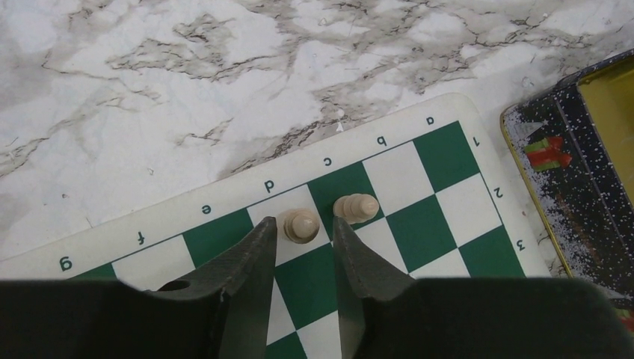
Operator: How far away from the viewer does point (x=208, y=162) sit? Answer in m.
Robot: ~0.183 m
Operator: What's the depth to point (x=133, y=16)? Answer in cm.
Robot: ~18.6 cm
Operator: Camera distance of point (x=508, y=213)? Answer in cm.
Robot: ~21.3 cm
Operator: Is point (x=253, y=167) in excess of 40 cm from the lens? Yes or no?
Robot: no
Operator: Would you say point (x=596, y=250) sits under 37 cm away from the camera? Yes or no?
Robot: yes
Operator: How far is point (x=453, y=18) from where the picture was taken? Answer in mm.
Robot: ~228 mm
